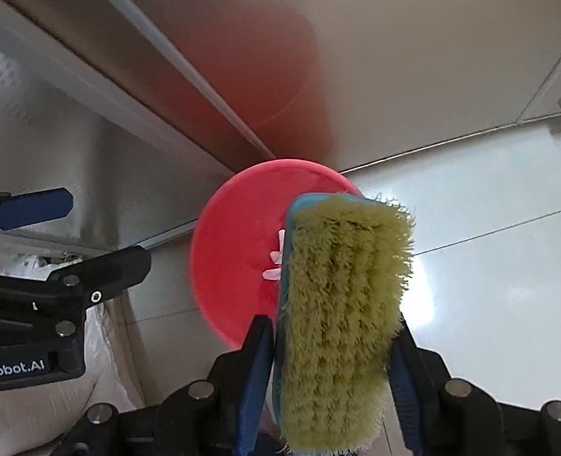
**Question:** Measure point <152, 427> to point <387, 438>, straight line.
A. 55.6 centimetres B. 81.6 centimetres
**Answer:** A

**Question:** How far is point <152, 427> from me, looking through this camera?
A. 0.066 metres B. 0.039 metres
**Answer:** A

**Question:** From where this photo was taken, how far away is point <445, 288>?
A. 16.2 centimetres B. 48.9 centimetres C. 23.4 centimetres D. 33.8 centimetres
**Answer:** B

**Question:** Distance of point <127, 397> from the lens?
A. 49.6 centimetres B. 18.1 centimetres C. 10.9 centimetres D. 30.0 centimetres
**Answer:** A

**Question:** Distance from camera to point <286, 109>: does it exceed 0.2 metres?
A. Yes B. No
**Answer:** A

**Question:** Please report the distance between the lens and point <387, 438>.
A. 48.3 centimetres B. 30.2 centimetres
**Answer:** A

